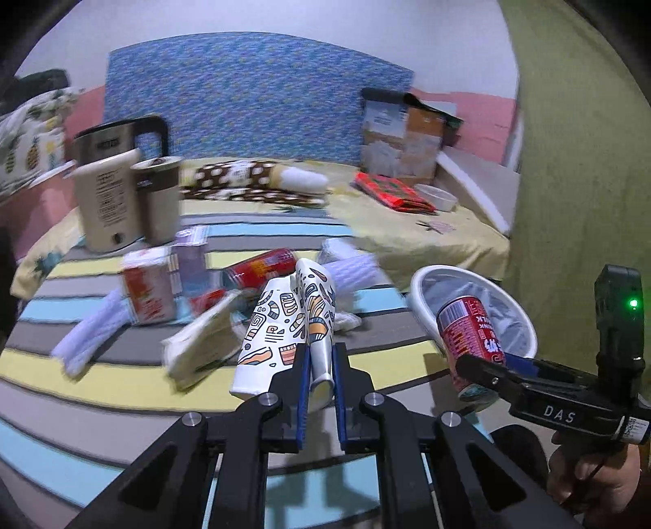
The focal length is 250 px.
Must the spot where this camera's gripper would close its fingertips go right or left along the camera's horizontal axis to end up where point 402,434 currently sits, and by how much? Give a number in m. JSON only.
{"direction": "right", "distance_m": 0.022}

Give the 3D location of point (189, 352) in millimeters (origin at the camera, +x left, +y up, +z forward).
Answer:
(104, -53, 172)

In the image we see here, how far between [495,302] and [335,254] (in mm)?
354

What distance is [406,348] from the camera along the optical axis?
0.26 m

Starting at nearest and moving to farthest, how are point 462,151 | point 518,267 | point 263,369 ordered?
point 263,369
point 518,267
point 462,151

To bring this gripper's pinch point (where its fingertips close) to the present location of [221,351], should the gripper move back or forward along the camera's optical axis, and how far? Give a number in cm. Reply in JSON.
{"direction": "forward", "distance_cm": 7.9}

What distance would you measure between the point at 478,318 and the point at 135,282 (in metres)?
0.32

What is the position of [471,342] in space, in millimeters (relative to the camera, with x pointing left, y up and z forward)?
(-119, -45, 172)

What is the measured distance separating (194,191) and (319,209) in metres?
0.42

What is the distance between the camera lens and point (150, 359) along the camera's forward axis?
0.623 feet

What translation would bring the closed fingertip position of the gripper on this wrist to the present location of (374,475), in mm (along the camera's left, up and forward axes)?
(-39, -108, 15)

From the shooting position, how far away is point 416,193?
3.494ft

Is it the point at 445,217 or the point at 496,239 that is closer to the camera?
the point at 496,239

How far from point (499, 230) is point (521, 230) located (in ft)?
0.39

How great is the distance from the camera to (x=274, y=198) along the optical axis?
0.77 meters

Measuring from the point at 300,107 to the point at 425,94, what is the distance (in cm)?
92.5

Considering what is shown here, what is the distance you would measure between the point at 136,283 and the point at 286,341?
0.18 meters

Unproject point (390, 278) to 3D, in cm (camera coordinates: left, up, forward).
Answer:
(-20.7, 2.3, 75.2)

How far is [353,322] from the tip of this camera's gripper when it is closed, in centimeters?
12.6

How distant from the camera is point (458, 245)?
2.603 feet

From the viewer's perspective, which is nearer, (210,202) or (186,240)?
(186,240)

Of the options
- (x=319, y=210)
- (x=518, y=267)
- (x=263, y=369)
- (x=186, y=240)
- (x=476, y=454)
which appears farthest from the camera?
(x=518, y=267)

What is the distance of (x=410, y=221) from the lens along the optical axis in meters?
0.85

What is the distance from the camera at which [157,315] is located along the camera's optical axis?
0.735 feet

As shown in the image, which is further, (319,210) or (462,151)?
(462,151)

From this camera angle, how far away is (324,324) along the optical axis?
0.12 meters

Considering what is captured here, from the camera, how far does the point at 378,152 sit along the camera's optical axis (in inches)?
50.05
